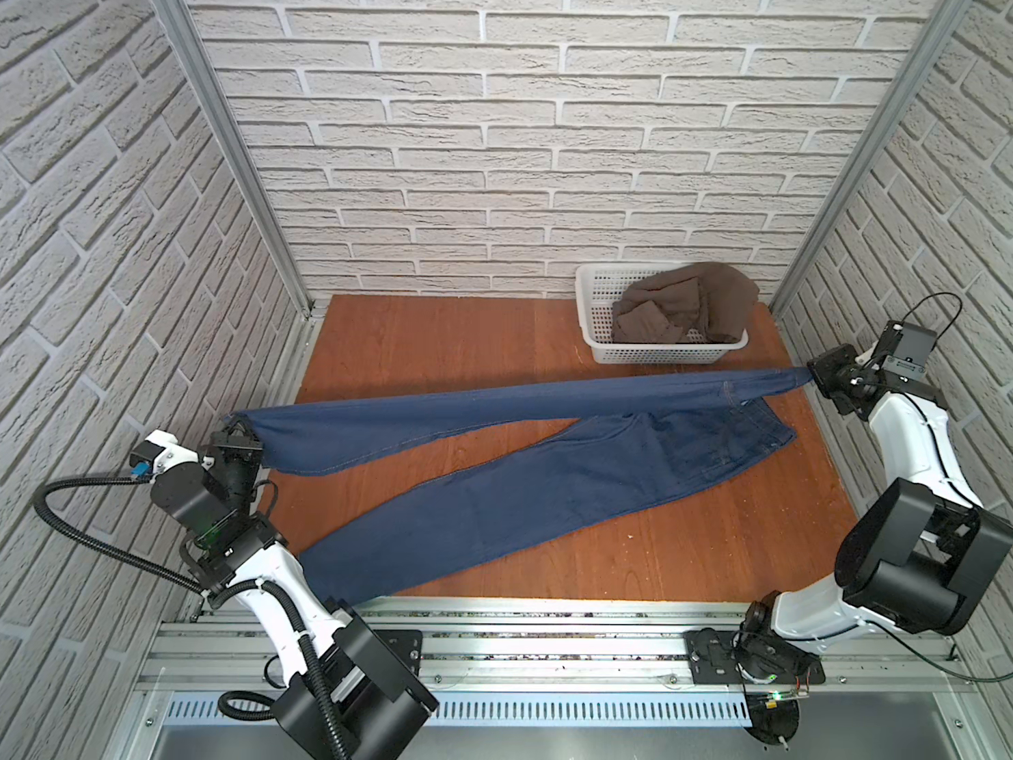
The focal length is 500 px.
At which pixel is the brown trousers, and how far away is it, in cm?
(704, 302), 113.9 cm
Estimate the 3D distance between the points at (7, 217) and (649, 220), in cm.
102.8
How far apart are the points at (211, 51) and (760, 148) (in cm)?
101.0
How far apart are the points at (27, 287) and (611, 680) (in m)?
0.909
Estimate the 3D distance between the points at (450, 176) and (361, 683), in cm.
87.3
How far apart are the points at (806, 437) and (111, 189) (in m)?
1.258
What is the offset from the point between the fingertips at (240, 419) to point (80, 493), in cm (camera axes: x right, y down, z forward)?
-12.4, 7.5, -13.4
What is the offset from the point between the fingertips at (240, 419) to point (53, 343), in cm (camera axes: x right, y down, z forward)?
-11.9, -11.2, -17.6
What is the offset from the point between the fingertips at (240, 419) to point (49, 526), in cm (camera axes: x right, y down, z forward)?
-6.1, 7.9, -24.2
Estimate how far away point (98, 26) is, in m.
0.646
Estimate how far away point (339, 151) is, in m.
0.977
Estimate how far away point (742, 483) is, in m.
0.947
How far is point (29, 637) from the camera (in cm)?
56.1
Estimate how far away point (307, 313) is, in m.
1.252
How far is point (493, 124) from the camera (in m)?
0.935
